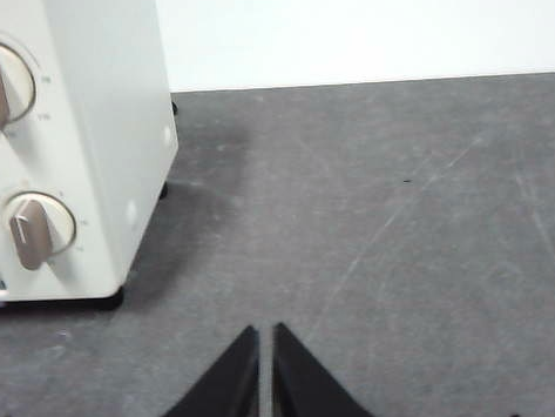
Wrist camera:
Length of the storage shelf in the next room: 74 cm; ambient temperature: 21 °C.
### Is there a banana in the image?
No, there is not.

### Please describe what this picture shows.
The picture shows a dark grey, scuffed surface with part of a white appliance with control knobs on the left, a white background behind, and dark gripper fingers at the bottom edge.

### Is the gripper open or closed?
It appears closed or nearly closed.

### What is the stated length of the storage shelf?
74 cm

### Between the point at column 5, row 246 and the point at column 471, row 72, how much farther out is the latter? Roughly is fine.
44 centimetres

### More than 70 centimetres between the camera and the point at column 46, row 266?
no

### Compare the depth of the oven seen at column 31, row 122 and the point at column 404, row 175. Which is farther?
the point at column 404, row 175

